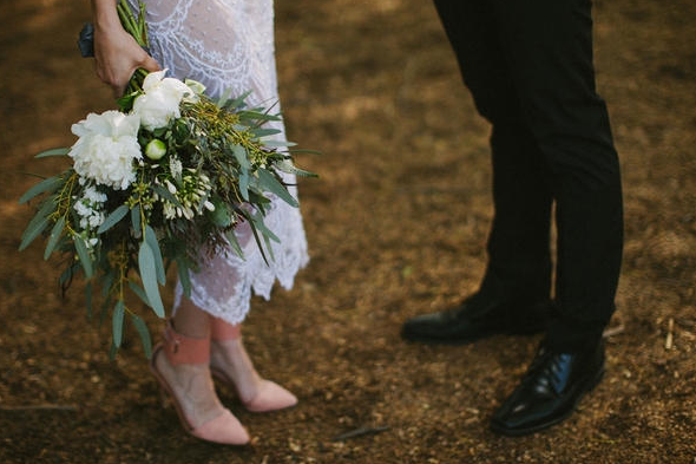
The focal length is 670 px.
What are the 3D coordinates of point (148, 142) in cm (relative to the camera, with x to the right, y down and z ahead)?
(-41, -18, 135)

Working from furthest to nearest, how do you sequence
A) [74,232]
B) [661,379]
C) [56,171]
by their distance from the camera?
[56,171]
[661,379]
[74,232]

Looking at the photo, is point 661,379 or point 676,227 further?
point 676,227

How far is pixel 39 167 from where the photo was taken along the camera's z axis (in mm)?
3163

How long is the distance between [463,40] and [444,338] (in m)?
0.96

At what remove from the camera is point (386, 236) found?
2828 millimetres

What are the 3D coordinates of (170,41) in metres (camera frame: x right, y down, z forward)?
(-0.40, -0.43, 1.51)

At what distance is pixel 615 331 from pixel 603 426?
43 cm

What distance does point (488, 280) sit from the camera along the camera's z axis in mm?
2198

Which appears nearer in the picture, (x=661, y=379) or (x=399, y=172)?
(x=661, y=379)

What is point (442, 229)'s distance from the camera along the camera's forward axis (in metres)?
2.82

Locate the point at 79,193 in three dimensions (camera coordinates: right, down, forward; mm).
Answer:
(-552, -80, 1363)

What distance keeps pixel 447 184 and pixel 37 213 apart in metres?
2.01

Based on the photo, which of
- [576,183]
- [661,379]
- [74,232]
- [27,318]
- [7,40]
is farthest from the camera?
[7,40]

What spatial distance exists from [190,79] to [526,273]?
3.97 feet

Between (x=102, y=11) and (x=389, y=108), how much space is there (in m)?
2.39

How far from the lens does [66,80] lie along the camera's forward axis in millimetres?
3879

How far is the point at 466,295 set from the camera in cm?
247

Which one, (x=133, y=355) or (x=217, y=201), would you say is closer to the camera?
(x=217, y=201)

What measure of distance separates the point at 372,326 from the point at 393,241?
0.53 metres

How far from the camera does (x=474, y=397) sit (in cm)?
203

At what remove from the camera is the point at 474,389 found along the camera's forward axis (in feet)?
6.75

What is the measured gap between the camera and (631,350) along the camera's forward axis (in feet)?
6.94
